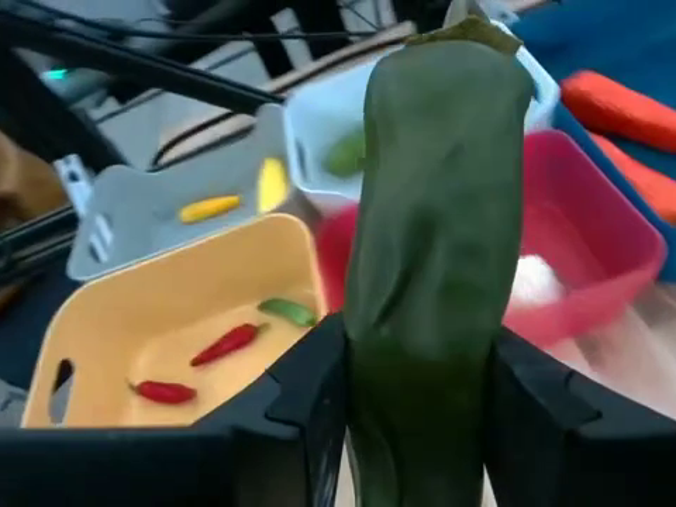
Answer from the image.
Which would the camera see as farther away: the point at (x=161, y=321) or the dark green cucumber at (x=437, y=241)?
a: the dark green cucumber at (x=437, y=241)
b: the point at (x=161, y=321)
b: the point at (x=161, y=321)
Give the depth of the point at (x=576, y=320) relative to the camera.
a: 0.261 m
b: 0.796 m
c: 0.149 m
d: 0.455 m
a: 0.261 m
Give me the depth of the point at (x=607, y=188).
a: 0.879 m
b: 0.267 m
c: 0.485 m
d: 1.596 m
b: 0.267 m
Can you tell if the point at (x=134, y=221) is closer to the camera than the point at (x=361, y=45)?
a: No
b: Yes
b: Yes
